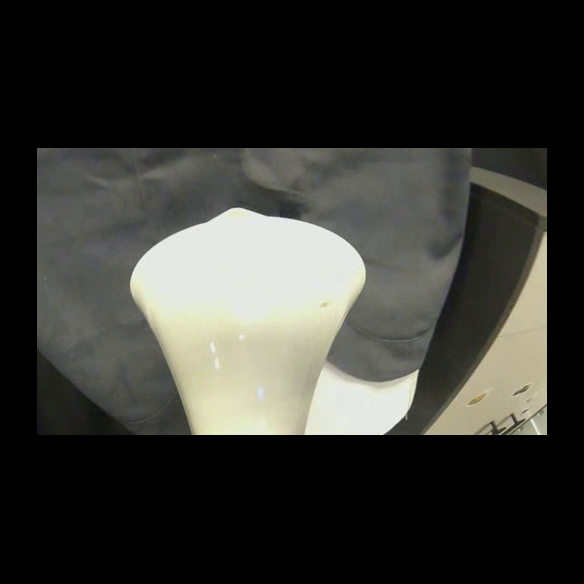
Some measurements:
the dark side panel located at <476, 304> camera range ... 31 centimetres
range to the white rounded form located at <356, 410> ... 36 centimetres
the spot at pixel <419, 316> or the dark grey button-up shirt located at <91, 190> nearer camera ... The dark grey button-up shirt located at <91, 190>
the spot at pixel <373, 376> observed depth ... 33 centimetres
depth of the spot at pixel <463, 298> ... 33 centimetres
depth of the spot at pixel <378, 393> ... 36 centimetres
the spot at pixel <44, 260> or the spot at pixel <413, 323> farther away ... The spot at pixel <413, 323>
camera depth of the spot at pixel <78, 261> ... 19 centimetres
